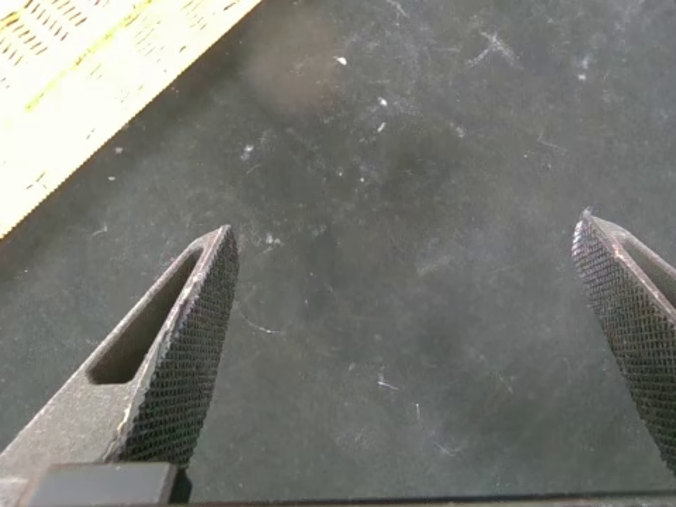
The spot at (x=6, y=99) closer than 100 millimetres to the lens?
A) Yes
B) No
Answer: B
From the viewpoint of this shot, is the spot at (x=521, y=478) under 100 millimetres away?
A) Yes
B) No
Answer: B
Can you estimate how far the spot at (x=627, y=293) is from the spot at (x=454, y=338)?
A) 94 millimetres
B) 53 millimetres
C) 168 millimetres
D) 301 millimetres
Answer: C
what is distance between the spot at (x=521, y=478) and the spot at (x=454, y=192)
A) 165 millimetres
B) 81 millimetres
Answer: A
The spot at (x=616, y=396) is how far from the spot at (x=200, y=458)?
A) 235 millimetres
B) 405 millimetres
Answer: A
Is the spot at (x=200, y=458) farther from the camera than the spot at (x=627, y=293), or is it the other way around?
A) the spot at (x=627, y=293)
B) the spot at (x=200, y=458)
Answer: B
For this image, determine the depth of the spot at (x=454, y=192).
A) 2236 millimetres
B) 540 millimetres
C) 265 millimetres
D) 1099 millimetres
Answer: C
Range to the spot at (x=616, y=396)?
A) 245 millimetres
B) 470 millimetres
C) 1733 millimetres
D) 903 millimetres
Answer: A
